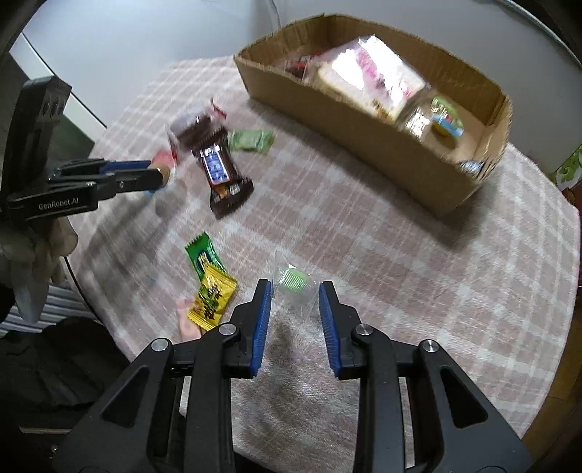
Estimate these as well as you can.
Estimate, in the real 3D scene, the distance from the surface at [297, 259] to the surface at [233, 66]. Measure in centimetres. Leave out the unit. 31.1
how far is it the surface at [238, 202] to the surface at [293, 420]
Measure in centimetres. Leave out the unit. 18.4
Please report the distance between the lens and the surface at [308, 242]. Measure in centimetres. Leave out the unit. 16.7
Find the real distance, not the image one, between the surface at [308, 242] and the surface at [171, 251]. Measure in centimetres. Leave out the unit. 12.3
what is distance of the surface at [233, 66] to the camera
Measure in centimetres. Leave out the unit. 27.2
